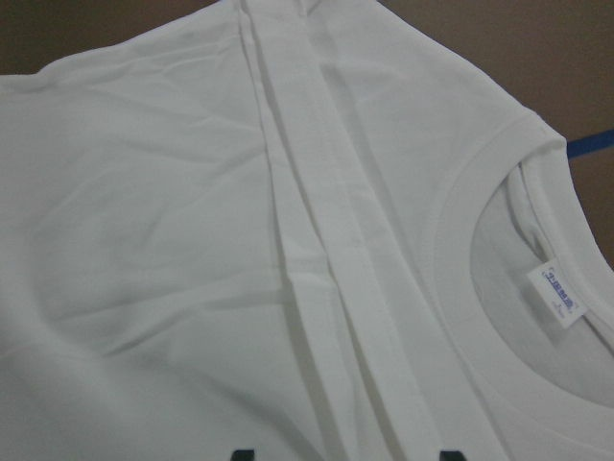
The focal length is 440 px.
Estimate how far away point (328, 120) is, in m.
0.271
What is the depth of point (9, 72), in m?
0.286
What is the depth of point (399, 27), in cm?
29.3
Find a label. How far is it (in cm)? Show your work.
Position in the image: (549, 280)
Edge pixels: (541, 266), (575, 320)
Apparent size = √((575 - 541)² + (320 - 266)²) = 64 px
True size ≈ 3.2 cm
Depth = focal length · true size / apparent size = 440 · 3.2 / 64 = 22.0 cm
